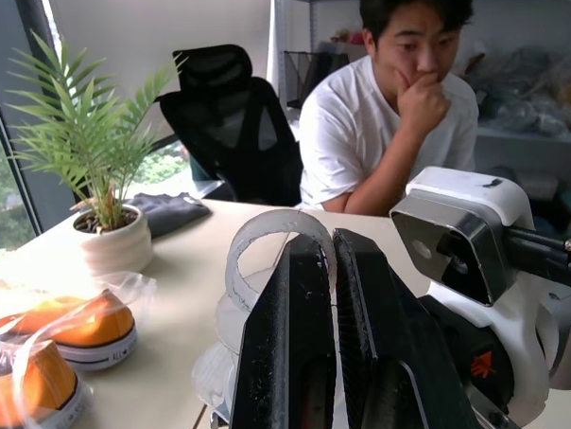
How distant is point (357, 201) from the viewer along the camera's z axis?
0.800 metres

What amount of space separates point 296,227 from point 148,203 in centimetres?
57.3

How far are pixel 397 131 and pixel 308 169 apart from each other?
0.709 ft

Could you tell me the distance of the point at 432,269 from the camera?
0.154 metres

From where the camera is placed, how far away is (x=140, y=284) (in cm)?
39.7

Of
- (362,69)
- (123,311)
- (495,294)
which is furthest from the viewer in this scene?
(362,69)

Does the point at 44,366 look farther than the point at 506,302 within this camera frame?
Yes

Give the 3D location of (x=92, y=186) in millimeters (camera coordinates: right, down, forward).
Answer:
(-234, -34, 452)

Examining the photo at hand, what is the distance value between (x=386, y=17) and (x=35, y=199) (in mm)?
1014

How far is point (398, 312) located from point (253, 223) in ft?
0.156

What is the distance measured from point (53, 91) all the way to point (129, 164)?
114mm

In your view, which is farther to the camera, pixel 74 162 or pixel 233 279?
pixel 74 162

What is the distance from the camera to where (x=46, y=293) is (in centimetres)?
34.4

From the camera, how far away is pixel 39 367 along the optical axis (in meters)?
0.287

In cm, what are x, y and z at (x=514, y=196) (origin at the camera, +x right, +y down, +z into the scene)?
(7.7, -0.6, 12.3)

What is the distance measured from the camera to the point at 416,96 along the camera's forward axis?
2.274ft

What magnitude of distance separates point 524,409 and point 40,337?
332 mm

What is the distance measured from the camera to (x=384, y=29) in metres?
0.683

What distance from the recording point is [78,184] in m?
0.444

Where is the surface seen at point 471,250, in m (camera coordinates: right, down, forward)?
(0.062, 0.012, 0.124)

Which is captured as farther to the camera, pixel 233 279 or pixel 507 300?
pixel 507 300

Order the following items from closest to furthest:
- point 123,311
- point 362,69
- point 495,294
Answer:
point 495,294 → point 123,311 → point 362,69

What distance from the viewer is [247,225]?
0.335 ft
